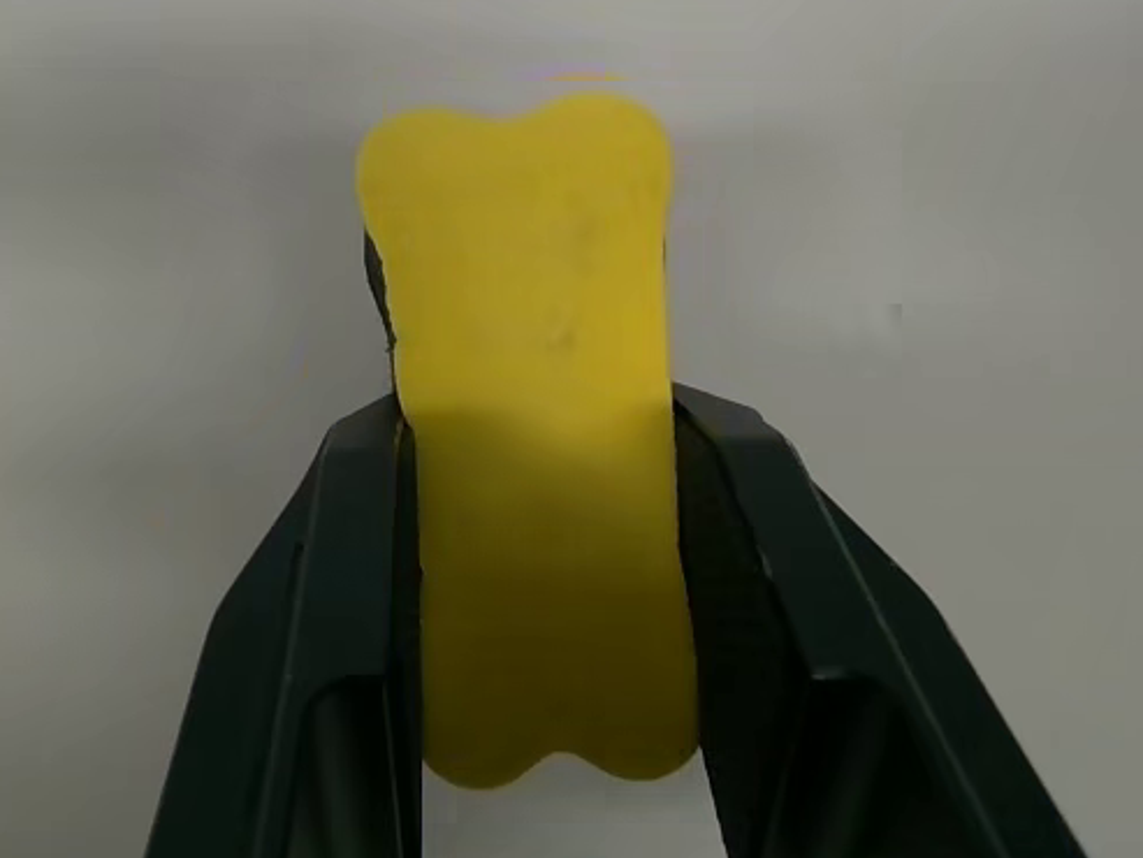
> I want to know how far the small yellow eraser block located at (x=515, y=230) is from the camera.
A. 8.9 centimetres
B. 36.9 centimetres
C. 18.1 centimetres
A. 8.9 centimetres
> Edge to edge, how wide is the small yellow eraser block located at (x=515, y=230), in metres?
0.023 metres
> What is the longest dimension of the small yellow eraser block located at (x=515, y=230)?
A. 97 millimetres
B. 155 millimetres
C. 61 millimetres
C. 61 millimetres
